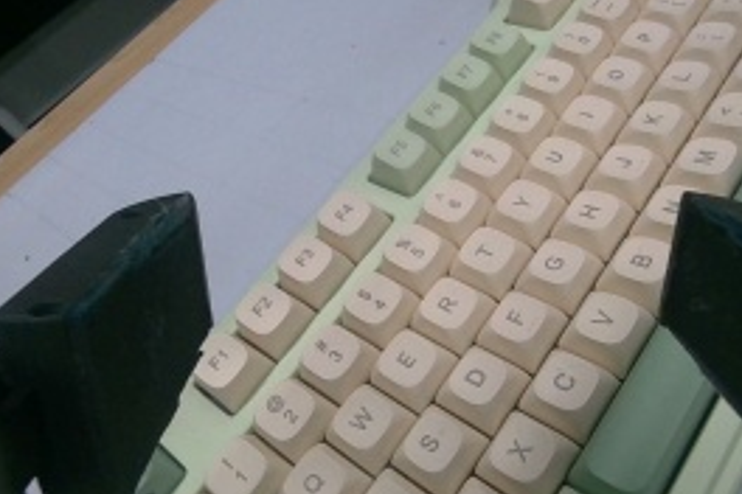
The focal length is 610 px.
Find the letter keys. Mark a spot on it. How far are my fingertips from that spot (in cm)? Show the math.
Where the fingertips would meet: at (432, 243), depth ≈ 10.8 cm
Letter keys: at (484, 355), depth ≈ 15.2 cm
Ahead = object depth − fingertip depth = 15.2 − 10.8 = 4.4 cm
Right of the fingertips ≈ 1.5 cm
Down from the fingertips ≈ 2.6 cm
Total distance = √(ahead² + right² + down²) = √(4.4² + 1.5² + 2.6²) = 5.3 cm
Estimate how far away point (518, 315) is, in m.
0.155
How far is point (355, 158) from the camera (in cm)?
26.3
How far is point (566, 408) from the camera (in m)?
0.137
